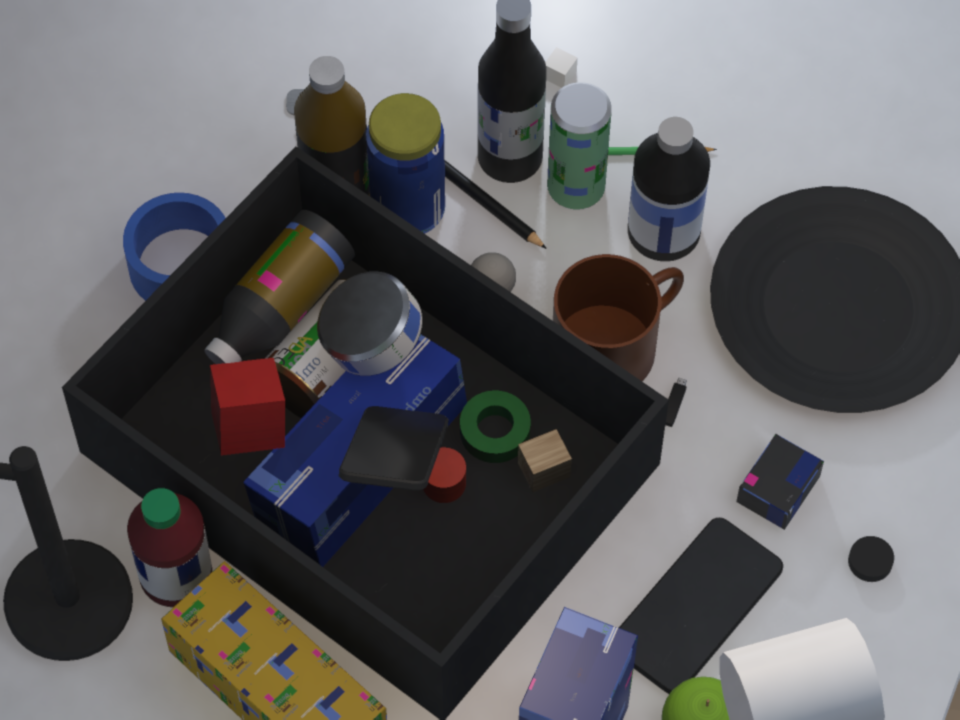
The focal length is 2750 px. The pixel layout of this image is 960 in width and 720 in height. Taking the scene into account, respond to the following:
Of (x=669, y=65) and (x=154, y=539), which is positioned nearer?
(x=154, y=539)

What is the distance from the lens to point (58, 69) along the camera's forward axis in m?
2.562

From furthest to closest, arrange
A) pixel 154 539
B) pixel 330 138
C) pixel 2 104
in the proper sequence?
1. pixel 2 104
2. pixel 330 138
3. pixel 154 539

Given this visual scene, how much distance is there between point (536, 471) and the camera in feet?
7.619

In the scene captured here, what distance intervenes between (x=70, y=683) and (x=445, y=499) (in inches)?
13.75

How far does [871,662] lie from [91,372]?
769 millimetres

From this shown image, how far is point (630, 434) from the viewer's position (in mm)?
2248

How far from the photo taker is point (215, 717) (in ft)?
7.405

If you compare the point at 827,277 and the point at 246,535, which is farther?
the point at 827,277

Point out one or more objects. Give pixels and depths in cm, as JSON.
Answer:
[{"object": "cylinder", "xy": [447, 477], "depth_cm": 232.4}, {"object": "phone", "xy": [700, 603], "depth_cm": 229.8}]

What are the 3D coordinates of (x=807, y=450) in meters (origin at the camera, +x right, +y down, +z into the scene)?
(0.283, 0.078, 2.375)

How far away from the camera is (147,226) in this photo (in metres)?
2.449

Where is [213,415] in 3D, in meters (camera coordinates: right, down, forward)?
(-0.223, 0.046, 2.303)

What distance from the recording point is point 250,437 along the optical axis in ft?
7.458

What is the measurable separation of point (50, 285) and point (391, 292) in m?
0.346

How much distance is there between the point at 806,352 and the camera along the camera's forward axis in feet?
7.928

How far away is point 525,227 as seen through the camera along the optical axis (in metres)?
2.467

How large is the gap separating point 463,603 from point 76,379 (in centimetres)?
37.1
